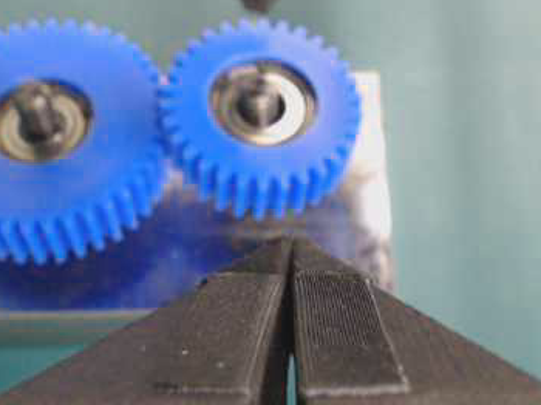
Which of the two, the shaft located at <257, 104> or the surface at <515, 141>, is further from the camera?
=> surface at <515, 141>
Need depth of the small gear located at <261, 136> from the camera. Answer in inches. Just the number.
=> 11.7
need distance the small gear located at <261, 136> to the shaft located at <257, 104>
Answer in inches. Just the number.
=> 0.4
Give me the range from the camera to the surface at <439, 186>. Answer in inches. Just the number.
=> 14.5
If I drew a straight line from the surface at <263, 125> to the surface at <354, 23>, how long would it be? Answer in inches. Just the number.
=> 5.2
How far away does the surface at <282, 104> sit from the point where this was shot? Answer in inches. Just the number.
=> 11.9
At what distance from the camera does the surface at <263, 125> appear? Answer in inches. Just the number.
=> 11.8
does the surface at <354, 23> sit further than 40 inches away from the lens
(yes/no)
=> no
